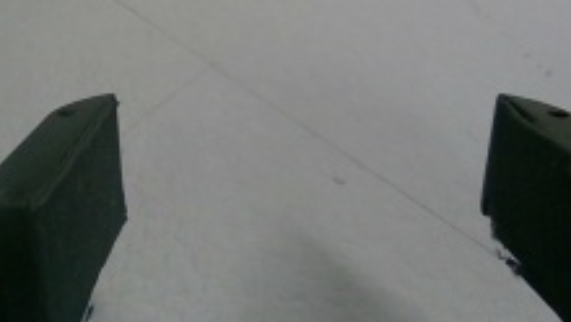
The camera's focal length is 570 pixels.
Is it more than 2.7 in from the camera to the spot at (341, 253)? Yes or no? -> Yes.
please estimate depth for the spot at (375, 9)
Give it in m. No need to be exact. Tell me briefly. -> Looking through the camera, the spot at (375, 9) is about 0.20 m away.
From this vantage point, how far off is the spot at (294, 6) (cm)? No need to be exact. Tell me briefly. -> In this image, the depth of the spot at (294, 6) is roughly 20 cm.
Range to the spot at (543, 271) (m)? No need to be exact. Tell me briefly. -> Relative to the camera, the spot at (543, 271) sits at a depth of 0.09 m.
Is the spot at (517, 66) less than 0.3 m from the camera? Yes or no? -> Yes.
